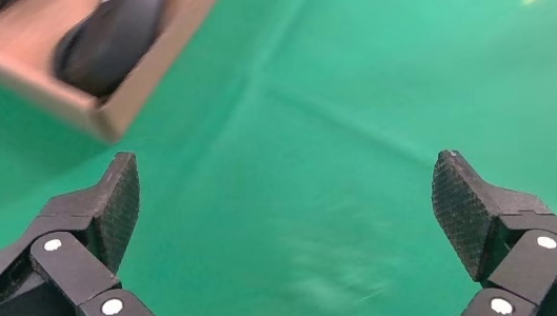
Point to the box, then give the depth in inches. (x=21, y=75), 10.5 inches
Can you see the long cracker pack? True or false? False.
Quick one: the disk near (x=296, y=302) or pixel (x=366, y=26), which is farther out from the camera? No disk in this image.
